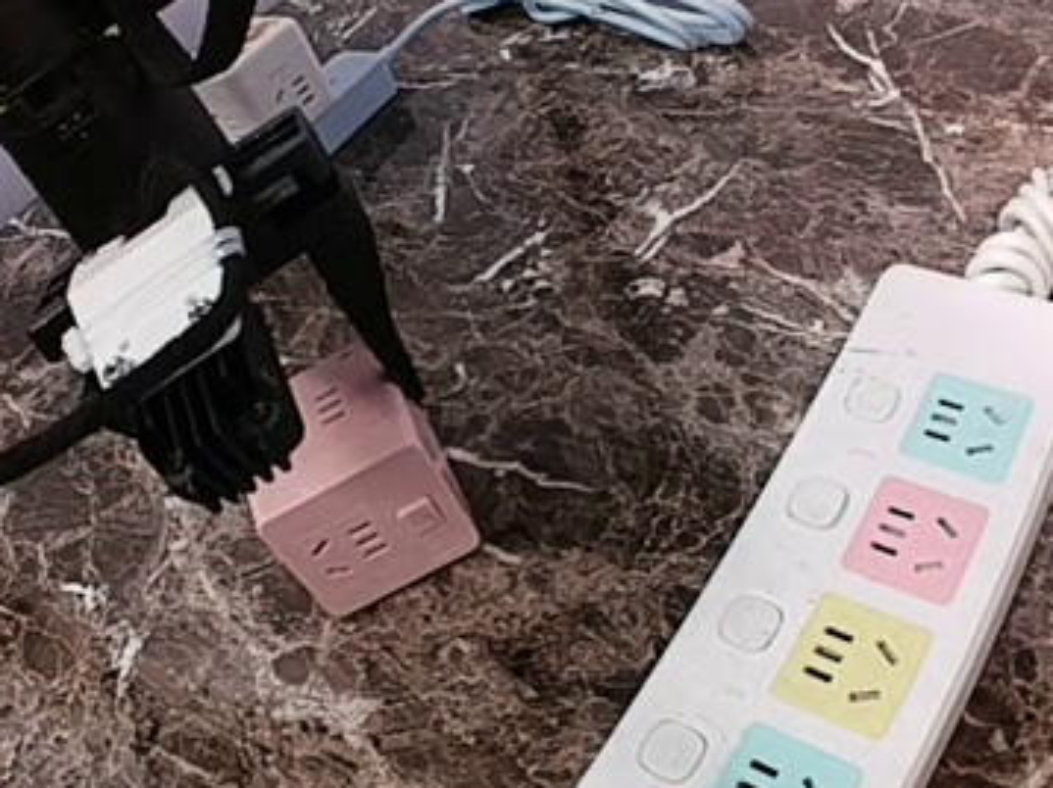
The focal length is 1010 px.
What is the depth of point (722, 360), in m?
0.363
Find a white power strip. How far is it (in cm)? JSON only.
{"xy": [848, 683], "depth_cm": 24.3}
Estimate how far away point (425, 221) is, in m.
0.481
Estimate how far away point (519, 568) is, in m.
0.339
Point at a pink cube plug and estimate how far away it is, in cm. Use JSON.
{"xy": [363, 495], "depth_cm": 31.4}
